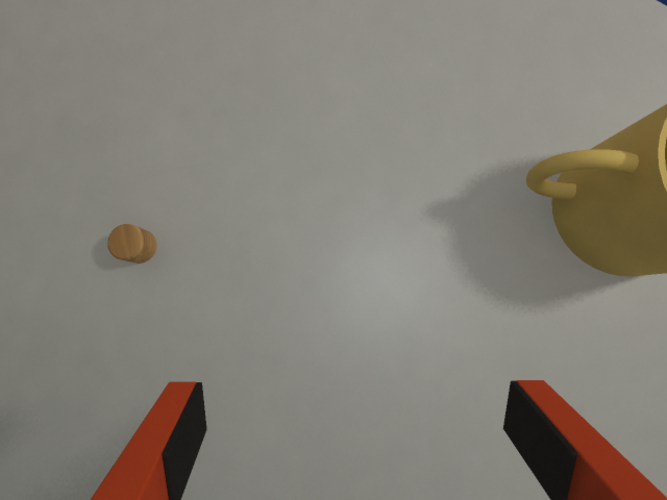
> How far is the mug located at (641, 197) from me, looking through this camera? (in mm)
195 mm
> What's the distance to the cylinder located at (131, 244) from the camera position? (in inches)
9 in
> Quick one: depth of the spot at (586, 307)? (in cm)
26 cm
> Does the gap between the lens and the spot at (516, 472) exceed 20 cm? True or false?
true
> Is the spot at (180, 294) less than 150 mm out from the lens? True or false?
false
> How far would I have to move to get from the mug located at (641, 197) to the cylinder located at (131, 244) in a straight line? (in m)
0.29 m
